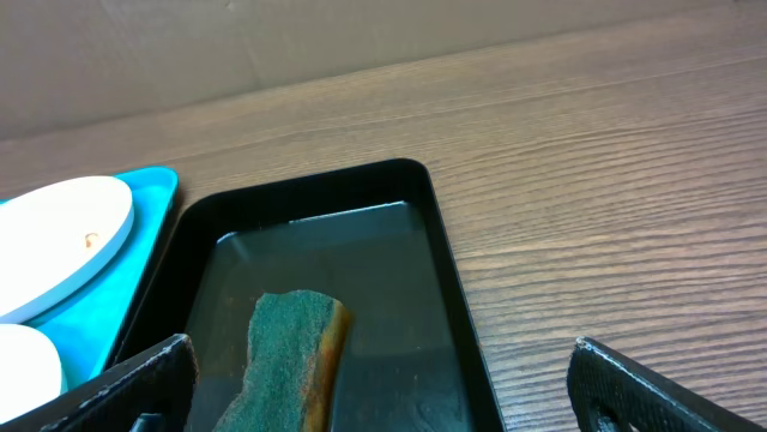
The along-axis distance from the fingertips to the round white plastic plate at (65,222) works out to 10.3 inches.
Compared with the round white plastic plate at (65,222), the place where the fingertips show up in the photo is lower.
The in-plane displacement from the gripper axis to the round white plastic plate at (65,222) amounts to 12.0 inches to the left and 3.6 inches down.
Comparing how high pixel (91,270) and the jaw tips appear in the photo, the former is higher.
